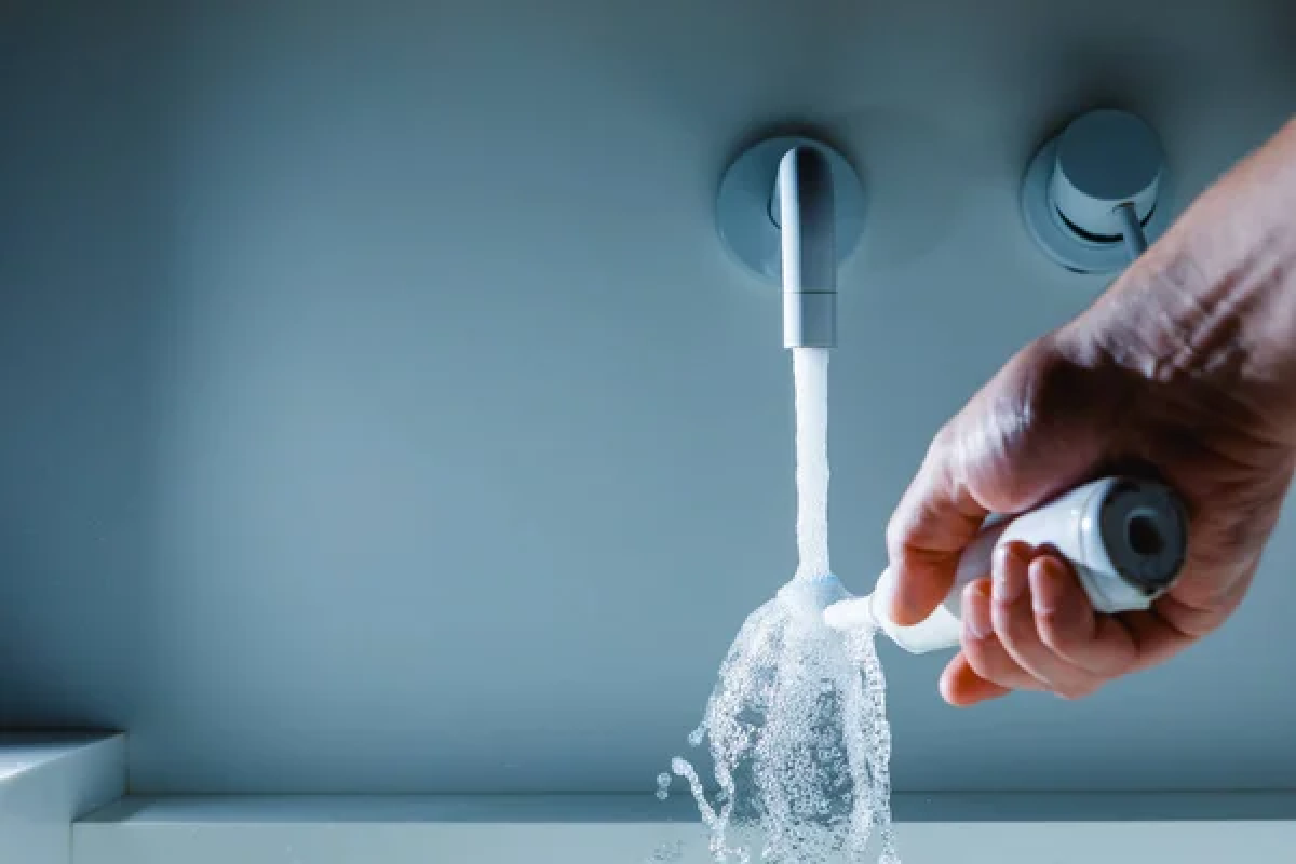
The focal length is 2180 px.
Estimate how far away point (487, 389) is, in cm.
93.6
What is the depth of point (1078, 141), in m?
0.895
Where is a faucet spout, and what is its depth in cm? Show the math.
Pixel: (806, 247)
Edges: (802, 147), (811, 346)
Span in the image = √((811 − 802)² + (346 − 147)²) = 199 px
Physical span ≈ 7.7 cm
Depth = focal length × physical span / span in the image = 2180 × 7.7 / 199 = 84.4 cm
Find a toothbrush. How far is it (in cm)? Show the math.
Pixel: (1083, 534)
Edges: (828, 625), (1186, 517)
Span in the image = √((1186 − 828)² + (625 − 517)²) = 374 px
Physical span ≈ 10.4 cm
Depth = focal length × physical span / span in the image = 2180 × 10.4 / 374 = 60.6 cm
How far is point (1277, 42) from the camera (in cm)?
92.6
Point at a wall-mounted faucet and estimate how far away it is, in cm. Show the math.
Pixel: (793, 227)
Edges: (776, 139), (817, 346)
Span in the image = √((817 − 776)² + (346 − 139)²) = 211 px
Physical span ≈ 8.3 cm
Depth = focal length × physical span / span in the image = 2180 × 8.3 / 211 = 85.8 cm
